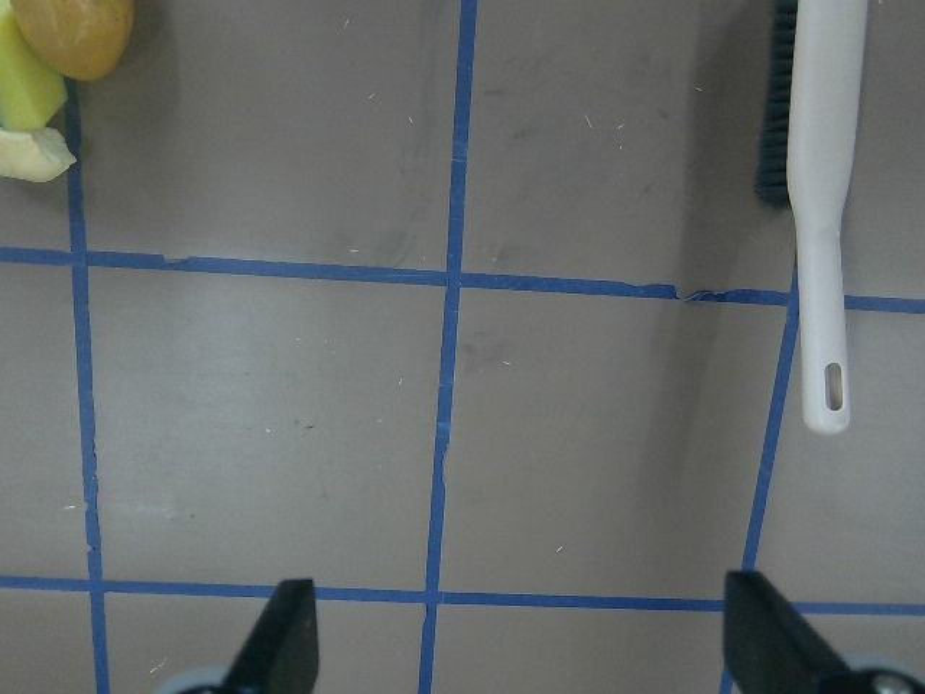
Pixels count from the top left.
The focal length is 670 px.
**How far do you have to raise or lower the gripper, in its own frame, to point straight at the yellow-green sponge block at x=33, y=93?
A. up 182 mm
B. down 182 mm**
A. up 182 mm

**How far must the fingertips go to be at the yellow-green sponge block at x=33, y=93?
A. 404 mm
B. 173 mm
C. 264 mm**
A. 404 mm

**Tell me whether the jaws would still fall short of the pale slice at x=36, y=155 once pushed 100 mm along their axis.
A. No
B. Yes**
B. Yes

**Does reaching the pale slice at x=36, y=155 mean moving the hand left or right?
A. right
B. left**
B. left

